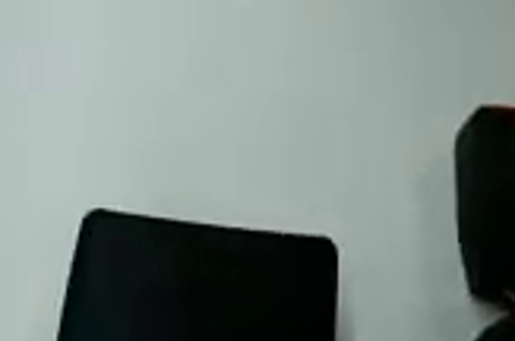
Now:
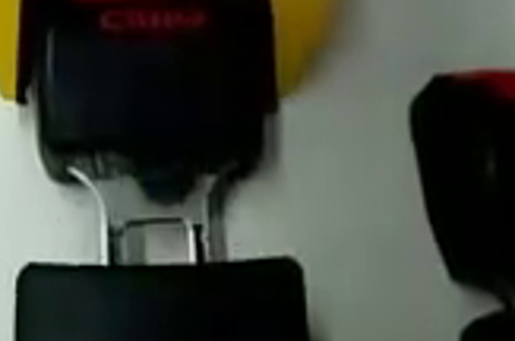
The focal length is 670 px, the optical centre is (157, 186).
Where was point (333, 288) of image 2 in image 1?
[360, 289]
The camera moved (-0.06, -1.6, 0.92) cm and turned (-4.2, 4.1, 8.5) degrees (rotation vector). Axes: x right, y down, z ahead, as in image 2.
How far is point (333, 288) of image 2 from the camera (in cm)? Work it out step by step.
Same point in image 1: (360, 289)
Lens distortion: too large to triangulate
Depth ~ 14.3 cm
